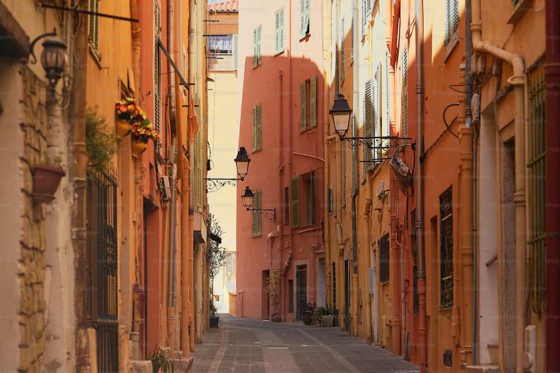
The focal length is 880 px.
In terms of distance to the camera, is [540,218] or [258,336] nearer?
[540,218]

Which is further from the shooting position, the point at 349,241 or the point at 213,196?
the point at 213,196

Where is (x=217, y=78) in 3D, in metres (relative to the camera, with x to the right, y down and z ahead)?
(-3.01, -5.16, 42.03)

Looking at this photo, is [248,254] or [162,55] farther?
[248,254]

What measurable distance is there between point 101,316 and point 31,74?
116 inches

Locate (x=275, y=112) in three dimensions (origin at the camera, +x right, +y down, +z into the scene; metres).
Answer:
(-0.16, -2.89, 34.12)

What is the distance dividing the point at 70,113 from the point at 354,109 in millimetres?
15900

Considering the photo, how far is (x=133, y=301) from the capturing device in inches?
390

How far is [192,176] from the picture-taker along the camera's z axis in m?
18.1

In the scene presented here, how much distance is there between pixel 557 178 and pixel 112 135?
3.85 m

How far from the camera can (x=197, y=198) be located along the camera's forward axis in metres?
21.5

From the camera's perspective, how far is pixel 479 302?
9180 millimetres

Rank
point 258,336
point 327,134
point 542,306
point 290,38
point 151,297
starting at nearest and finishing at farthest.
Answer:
point 542,306
point 151,297
point 258,336
point 327,134
point 290,38

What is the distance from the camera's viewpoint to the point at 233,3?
42.3 m

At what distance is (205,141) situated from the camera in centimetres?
2603

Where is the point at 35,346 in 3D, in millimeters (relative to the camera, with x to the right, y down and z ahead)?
(-1664, 1088, 5980)

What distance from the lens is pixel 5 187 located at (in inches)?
217

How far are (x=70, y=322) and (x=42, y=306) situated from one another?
52 centimetres

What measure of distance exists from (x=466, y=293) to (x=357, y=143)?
40.7 ft

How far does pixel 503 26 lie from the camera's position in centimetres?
834

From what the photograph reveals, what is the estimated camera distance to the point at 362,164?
20.8 metres

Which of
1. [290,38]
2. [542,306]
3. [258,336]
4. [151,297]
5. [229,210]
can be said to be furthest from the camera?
[229,210]

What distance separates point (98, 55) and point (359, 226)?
1463 cm
